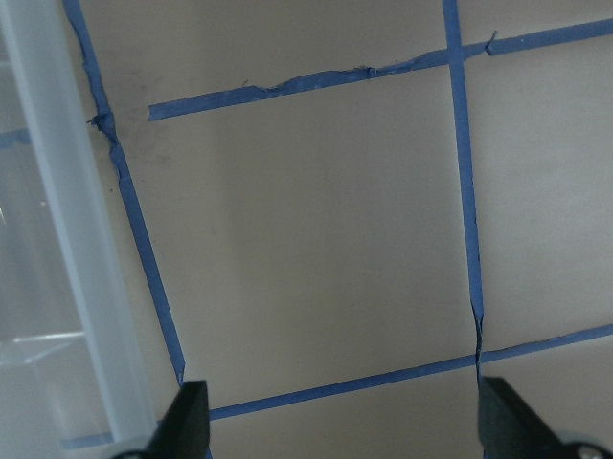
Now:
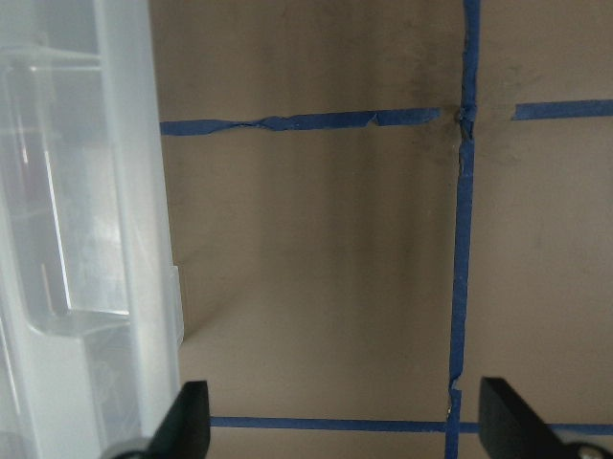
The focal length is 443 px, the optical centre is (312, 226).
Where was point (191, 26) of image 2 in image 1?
out of view
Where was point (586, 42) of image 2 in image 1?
[192, 40]
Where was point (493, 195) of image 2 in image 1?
[156, 193]
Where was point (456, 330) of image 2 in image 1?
[165, 326]
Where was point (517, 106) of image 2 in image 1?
[150, 107]
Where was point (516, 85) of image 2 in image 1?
[142, 88]
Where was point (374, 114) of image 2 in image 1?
[16, 134]
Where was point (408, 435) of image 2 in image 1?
hidden
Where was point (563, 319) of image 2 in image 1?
[259, 297]
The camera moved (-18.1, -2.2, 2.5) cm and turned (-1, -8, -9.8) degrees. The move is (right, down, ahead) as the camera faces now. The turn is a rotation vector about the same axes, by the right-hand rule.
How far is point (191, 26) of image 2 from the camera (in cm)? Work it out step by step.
In image 1: out of view, so can't triangulate
Depth by eye ~ 28.8 cm
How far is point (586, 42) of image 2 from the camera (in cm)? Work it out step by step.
In image 1: (192, 40)
Lens distortion: small
With the camera's turn undone = (192, 40) rotated by (1, 8, 9.8) degrees = (289, 23)
Disparity in x = 289 - 586 = -297 px
Pixels from centre = 289 - 312 = -23 px
Depth = (focal length * move right - pixels from centre * move ahead) / disparity = (443 * (-18.1) - (-23) * 2.5) / (-297) = (-8018.3 - (-57.5)) / (-297) = -7960.8 / (-297) = 26.8 cm
